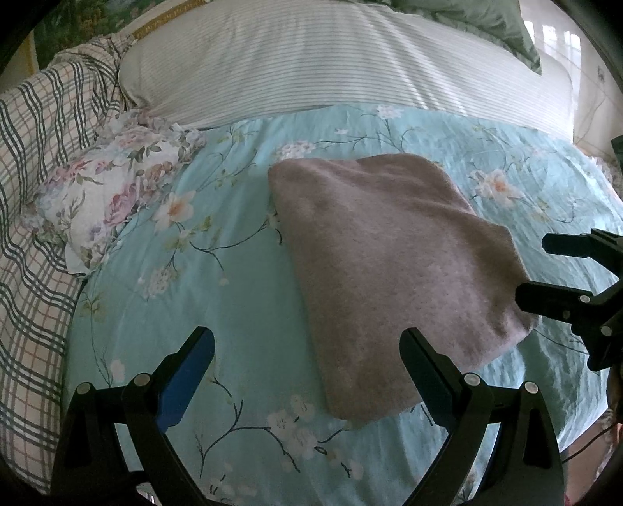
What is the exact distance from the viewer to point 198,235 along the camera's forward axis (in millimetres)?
326

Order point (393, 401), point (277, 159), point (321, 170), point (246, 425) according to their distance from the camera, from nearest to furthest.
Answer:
1. point (393, 401)
2. point (246, 425)
3. point (321, 170)
4. point (277, 159)

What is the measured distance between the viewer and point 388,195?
272 mm

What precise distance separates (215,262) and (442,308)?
258 millimetres

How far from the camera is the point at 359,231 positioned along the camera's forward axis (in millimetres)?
225

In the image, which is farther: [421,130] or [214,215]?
[421,130]

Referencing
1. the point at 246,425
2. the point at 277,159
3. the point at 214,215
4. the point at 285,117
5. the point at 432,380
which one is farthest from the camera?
the point at 285,117

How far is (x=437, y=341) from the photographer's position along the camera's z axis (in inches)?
6.39

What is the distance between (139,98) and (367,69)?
1.902 feet

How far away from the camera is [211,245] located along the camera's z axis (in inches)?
12.17

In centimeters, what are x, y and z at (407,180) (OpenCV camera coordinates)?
(12.8, -10.3, 27.6)

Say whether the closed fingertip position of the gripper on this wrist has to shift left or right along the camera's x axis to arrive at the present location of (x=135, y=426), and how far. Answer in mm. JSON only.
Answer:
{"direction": "left", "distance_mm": 50}

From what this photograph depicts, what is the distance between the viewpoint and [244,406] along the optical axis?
0.18 m

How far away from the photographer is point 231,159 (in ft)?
1.38

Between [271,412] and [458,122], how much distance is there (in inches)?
25.47

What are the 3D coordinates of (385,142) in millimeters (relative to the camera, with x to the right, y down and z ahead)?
(146, -222, 392)

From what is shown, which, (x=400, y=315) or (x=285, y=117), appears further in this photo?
(x=285, y=117)

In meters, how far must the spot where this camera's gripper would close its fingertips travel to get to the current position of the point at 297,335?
0.10

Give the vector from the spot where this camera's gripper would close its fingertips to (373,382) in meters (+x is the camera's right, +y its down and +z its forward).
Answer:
(0.050, 0.055, 0.028)

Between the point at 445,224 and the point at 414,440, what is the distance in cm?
21.2

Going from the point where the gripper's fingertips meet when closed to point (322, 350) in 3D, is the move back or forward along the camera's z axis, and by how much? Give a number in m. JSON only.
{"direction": "forward", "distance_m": 0.056}

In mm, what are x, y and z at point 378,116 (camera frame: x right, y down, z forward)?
(152, -309, 432)

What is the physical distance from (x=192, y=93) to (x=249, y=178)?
32.6 cm

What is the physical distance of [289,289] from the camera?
0.831ft

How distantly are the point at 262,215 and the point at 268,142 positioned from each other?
0.652 ft

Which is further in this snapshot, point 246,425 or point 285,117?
point 285,117

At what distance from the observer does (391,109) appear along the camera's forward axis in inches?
17.46
